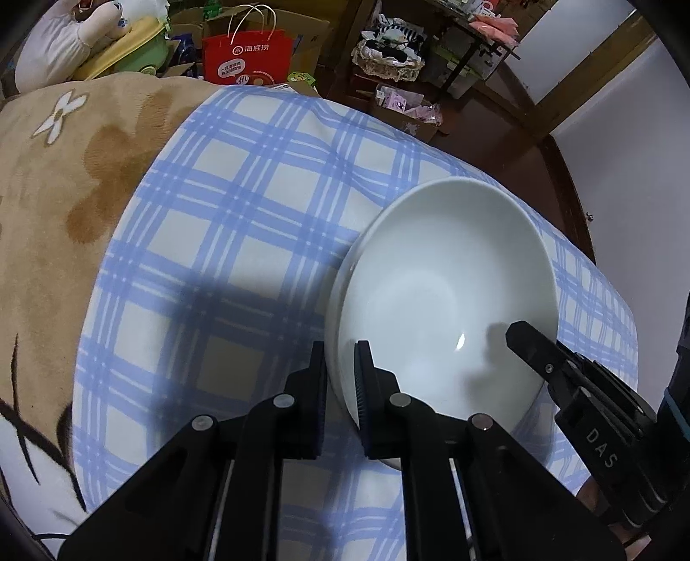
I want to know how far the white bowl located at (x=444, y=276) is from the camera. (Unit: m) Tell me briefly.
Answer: About 0.151 m.
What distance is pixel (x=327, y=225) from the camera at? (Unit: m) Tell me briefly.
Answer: Depth: 0.159 m.
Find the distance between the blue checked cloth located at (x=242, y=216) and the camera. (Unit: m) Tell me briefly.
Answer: Somewhere near 0.140 m.
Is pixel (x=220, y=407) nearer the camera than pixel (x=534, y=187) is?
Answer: Yes
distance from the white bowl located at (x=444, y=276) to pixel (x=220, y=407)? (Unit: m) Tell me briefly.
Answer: Straight line: 0.143 m.
